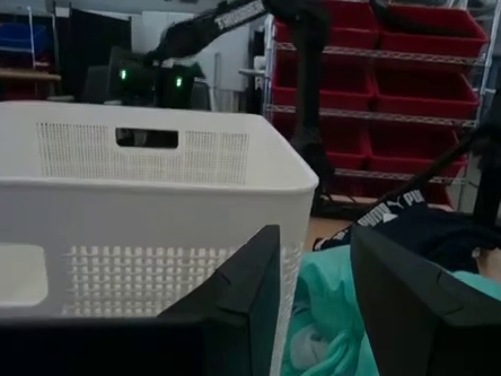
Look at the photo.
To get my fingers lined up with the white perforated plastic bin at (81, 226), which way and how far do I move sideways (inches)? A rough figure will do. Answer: 4 in to the left.
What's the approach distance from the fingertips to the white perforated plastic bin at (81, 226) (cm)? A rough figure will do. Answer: 3 cm.
